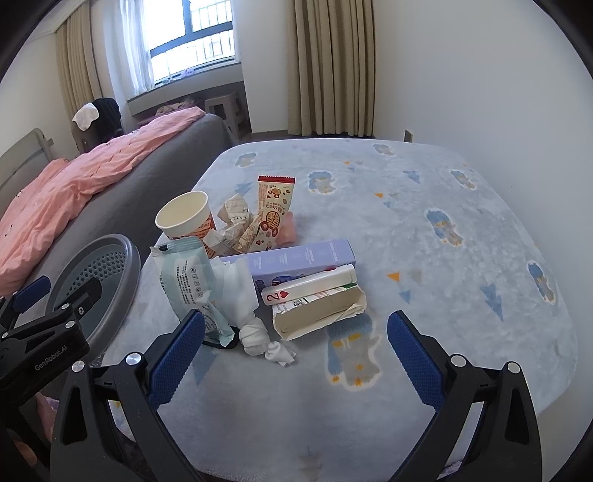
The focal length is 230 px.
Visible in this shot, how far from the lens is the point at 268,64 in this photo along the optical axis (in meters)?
1.386

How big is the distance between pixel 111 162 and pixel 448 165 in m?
0.997

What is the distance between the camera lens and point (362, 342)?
0.202 metres

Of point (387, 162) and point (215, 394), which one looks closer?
point (215, 394)

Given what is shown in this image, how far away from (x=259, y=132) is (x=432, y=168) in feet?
5.902

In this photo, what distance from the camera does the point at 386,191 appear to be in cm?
37.7

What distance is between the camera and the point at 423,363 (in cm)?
6.9

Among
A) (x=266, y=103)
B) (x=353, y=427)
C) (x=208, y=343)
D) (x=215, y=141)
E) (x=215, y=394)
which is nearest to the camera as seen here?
(x=353, y=427)

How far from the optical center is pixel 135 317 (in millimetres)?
229

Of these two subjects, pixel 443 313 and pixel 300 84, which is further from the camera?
pixel 300 84

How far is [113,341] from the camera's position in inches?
7.94

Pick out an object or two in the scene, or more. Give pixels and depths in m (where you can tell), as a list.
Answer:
- purple box [304,256]: 0.226 m
- torn carton [319,312]: 0.195 m
- green-white wrapper [187,286]: 0.159 m
- snack wrapper [272,211]: 0.264 m
- paper cup [184,216]
- blue-patterned table [426,260]: 0.264 m

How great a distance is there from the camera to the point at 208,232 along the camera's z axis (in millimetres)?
243

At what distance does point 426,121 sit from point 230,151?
89.9 centimetres

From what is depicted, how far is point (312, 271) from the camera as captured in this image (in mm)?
221

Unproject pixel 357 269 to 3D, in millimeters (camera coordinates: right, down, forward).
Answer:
(72, 25, 265)

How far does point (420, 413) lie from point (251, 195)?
397 millimetres

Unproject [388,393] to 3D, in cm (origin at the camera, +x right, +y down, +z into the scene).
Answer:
(8.2, 13.0, 16.3)
